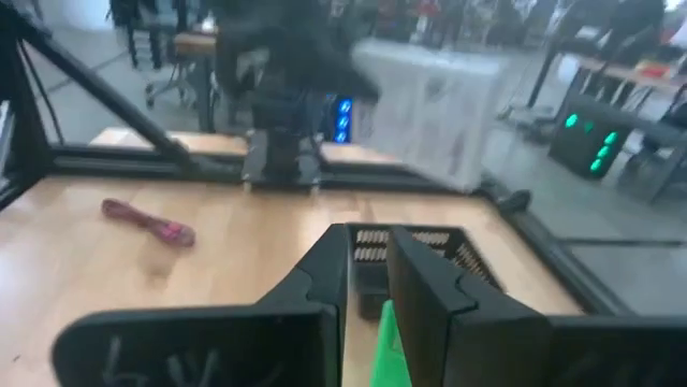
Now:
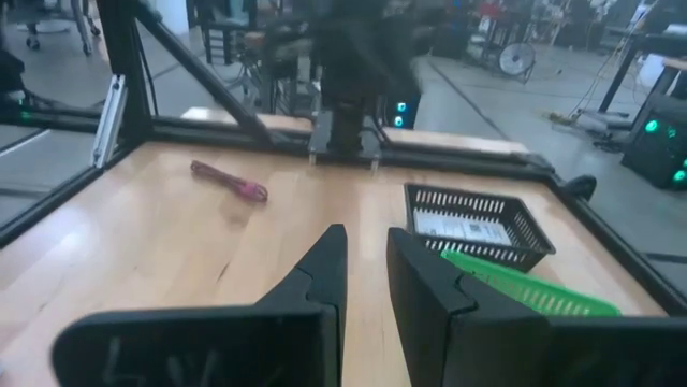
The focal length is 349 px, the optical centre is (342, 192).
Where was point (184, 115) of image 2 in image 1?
[93, 141]
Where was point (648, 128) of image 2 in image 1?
[569, 122]
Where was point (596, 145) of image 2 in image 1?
[526, 140]
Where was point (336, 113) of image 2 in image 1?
[270, 135]
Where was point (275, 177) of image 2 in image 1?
[203, 213]
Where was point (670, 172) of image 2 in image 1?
[588, 162]
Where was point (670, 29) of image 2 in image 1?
[581, 33]
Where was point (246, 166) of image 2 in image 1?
[170, 200]
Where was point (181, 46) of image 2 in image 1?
[77, 65]
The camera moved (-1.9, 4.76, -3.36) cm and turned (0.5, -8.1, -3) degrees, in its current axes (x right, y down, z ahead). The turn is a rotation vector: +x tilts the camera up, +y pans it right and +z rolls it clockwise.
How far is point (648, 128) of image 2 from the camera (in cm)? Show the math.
In image 1: (569, 122)
Lens distortion: small
Corrected for the turn = (569, 122) rotated by (-0.5, 8.1, 3) degrees = (650, 132)
Shift in y = 132 - 128 = 4 px, too small to triangulate
Estimated depth ~ 290.7 cm
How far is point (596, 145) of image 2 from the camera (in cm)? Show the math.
In image 1: (526, 140)
Lens distortion: small
Corrected for the turn = (526, 140) rotated by (-0.5, 8.1, 3) degrees = (597, 150)
Shift in y = 150 - 145 = 5 px, too small to triangulate
Estimated depth ~ 337.8 cm
